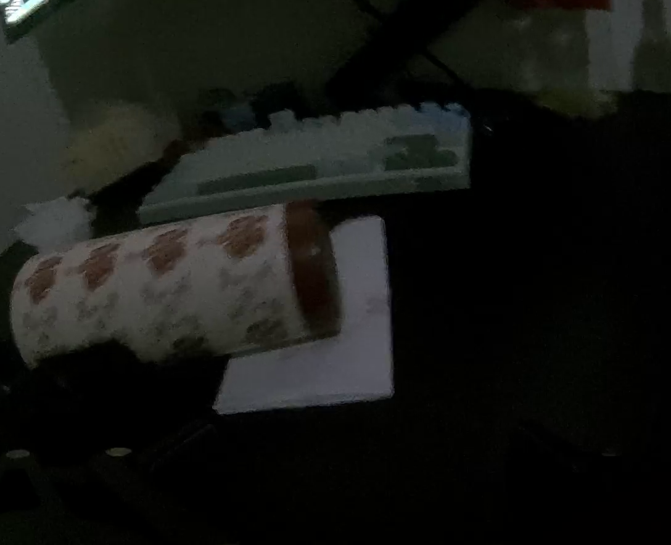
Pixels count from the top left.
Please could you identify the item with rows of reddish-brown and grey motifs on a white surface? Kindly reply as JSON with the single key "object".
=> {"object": "cylindrical container"}
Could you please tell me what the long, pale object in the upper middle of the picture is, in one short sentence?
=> It is a computer keyboard.
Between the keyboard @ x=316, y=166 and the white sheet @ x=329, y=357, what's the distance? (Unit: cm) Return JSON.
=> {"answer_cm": 21}
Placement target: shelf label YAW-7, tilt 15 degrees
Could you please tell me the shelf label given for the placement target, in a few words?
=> YAW-7
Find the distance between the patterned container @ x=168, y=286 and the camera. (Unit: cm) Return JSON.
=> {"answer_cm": 21}
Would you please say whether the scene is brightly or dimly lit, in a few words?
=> Dimly lit
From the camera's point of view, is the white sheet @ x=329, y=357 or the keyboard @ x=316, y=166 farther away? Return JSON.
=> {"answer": "keyboard"}
